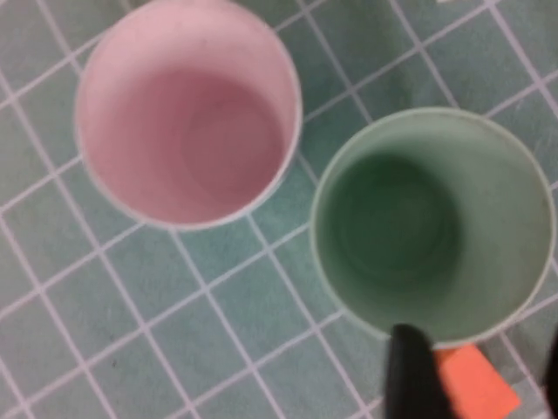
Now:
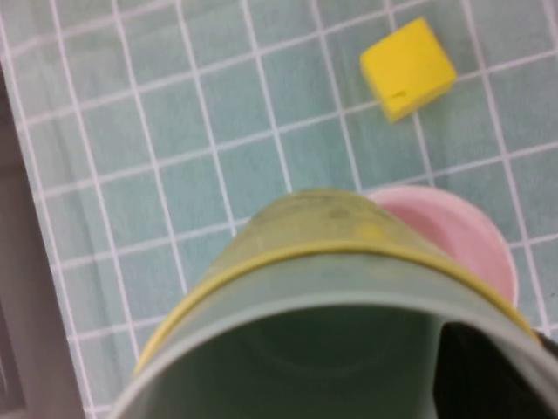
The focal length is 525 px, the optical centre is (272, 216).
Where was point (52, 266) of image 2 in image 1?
out of view
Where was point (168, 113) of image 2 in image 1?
out of view
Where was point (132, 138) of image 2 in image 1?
out of view
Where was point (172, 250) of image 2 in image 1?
[0, 226]
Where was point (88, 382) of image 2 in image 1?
out of view
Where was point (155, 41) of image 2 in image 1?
out of view
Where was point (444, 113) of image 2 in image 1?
out of view
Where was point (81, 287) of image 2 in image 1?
out of view
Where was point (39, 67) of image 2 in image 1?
out of view
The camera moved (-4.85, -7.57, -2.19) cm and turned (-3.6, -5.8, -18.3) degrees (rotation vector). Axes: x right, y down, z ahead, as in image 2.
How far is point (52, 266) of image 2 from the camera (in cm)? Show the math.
In image 1: out of view, so can't triangulate
Depth by eye ≈ 34.3 cm
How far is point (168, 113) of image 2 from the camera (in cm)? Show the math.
In image 1: out of view, so can't triangulate
Depth by eye ≈ 32.2 cm
